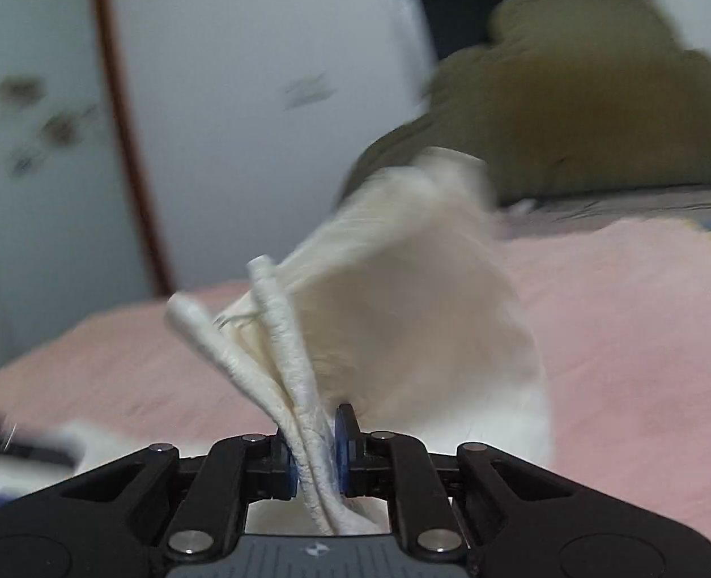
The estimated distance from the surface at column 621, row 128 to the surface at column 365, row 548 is 5.6 feet.
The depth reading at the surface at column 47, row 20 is 3.3 feet.
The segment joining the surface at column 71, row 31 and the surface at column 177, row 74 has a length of 1.7 feet.
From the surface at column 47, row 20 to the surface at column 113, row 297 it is 3.8 feet.
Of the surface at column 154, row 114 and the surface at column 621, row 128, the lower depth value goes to the surface at column 621, row 128.
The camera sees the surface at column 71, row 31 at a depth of 3.8 feet.
